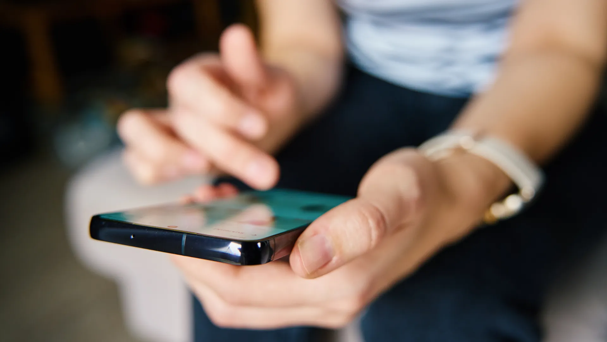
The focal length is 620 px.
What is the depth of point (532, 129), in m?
0.354
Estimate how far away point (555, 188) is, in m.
0.346
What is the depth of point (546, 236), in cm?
32.3
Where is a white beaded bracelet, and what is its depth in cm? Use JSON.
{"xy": [500, 160], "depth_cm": 32.3}
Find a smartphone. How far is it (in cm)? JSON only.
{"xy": [220, 225], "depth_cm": 23.9}
